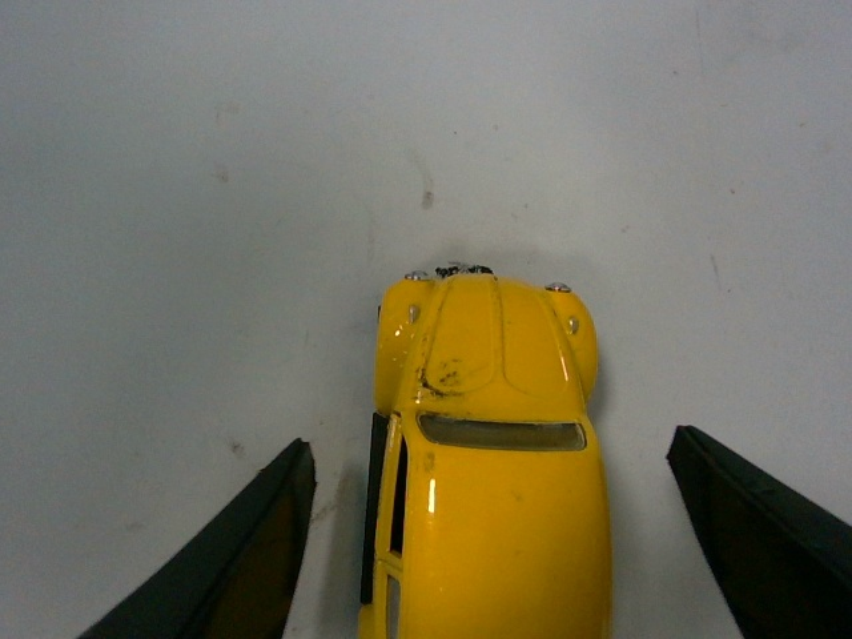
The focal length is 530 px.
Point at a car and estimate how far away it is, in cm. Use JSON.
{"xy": [486, 466], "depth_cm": 9.3}
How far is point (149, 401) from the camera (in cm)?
12.6
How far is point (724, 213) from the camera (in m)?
0.164
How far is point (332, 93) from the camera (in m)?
0.157
